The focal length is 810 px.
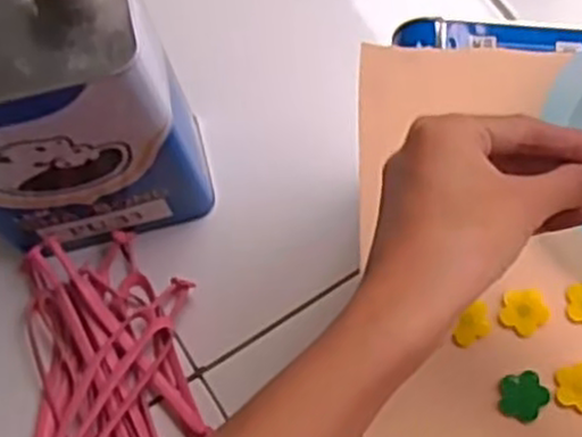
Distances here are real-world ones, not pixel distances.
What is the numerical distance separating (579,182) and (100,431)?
1.418ft

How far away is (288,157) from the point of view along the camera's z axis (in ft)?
2.32

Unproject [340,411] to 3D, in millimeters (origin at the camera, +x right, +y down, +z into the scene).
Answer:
(16, 61, 252)

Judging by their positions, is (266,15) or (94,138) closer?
(94,138)

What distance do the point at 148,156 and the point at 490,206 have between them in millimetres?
331

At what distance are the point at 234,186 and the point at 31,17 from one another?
9.62 inches

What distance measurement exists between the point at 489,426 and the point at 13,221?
1.255ft

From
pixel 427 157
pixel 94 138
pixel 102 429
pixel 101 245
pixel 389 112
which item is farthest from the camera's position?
pixel 101 245

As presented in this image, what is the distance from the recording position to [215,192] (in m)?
0.69

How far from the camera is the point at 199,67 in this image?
2.248ft

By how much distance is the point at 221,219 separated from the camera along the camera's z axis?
68.4 cm

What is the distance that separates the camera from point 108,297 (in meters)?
0.66

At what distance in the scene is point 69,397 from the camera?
2.075 feet

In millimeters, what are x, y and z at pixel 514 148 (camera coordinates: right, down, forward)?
(90, -28, 320)

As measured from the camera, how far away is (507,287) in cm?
39.7

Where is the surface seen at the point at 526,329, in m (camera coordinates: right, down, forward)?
(0.116, 0.055, 0.388)

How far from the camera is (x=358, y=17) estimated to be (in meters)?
0.72

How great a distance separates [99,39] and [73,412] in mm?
296

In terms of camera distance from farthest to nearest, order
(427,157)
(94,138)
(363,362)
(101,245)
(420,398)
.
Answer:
(101,245)
(94,138)
(420,398)
(427,157)
(363,362)

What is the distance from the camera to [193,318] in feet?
2.16

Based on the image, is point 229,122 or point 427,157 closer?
point 427,157

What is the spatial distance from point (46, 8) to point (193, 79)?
203mm

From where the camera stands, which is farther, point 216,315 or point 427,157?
point 216,315
